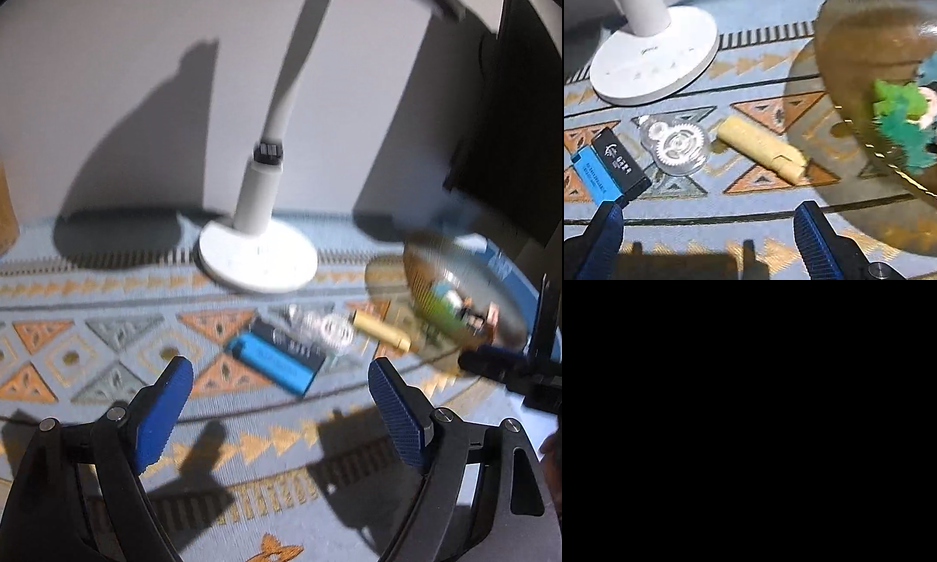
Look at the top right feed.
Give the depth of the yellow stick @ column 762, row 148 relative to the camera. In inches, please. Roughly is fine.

approx. 9 inches

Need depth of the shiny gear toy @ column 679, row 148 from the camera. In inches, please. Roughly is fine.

approx. 10 inches

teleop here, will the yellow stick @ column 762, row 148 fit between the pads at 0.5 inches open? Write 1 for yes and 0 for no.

0

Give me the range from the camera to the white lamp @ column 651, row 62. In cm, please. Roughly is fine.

approx. 34 centimeters

